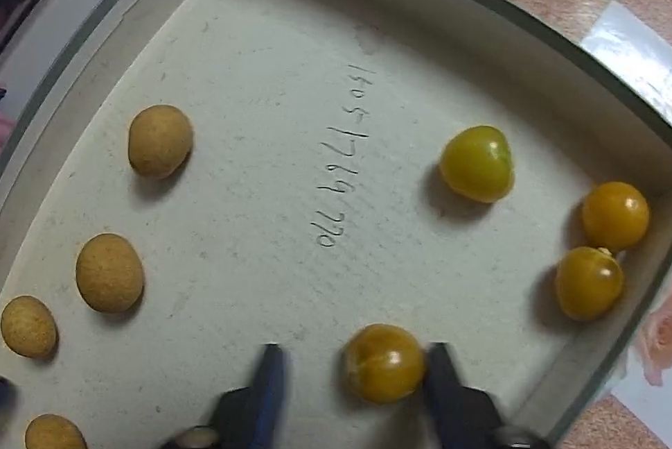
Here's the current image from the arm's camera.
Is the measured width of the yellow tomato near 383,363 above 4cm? no
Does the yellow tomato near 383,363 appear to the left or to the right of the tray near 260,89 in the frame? right
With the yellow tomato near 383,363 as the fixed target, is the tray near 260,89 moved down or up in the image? down
